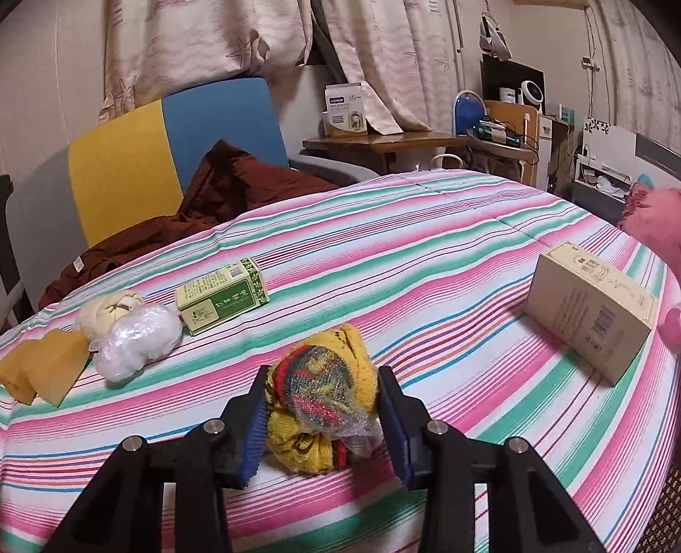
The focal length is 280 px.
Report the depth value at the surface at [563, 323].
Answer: It's roughly 0.141 metres from the lens.
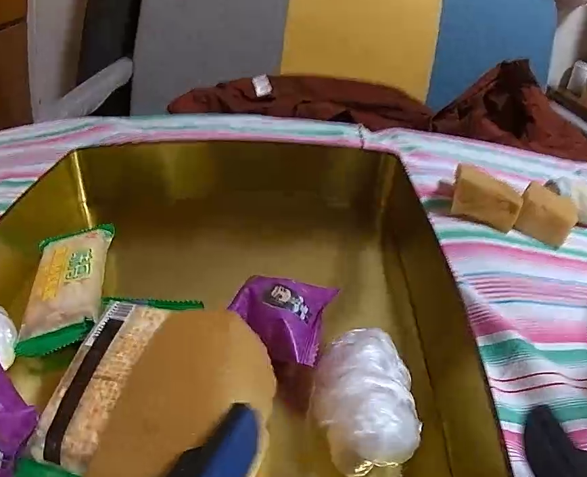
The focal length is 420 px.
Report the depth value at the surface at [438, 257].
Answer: It's roughly 0.203 metres from the lens.
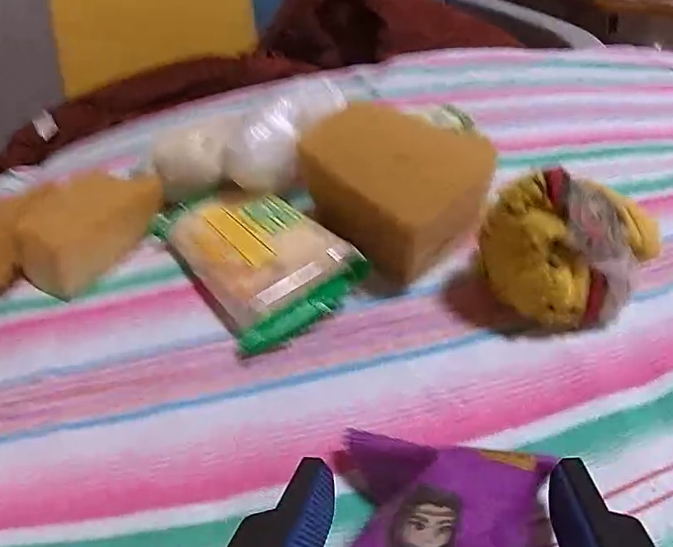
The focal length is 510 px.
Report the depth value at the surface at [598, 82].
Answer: It's roughly 0.380 metres from the lens.
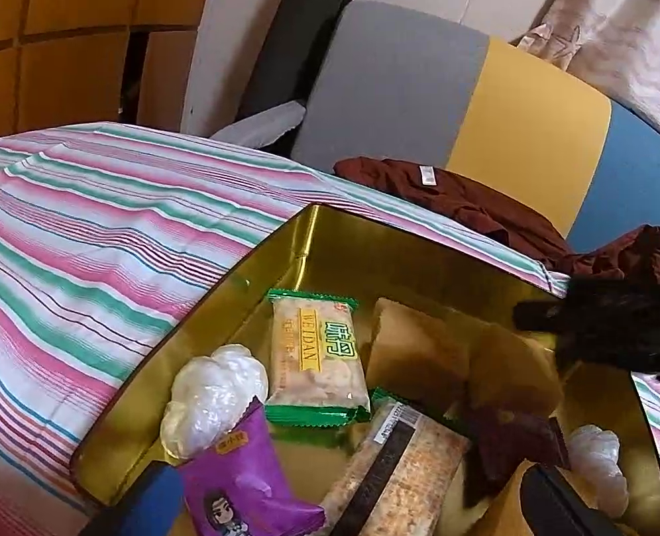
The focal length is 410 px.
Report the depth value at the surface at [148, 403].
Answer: It's roughly 0.157 metres from the lens.
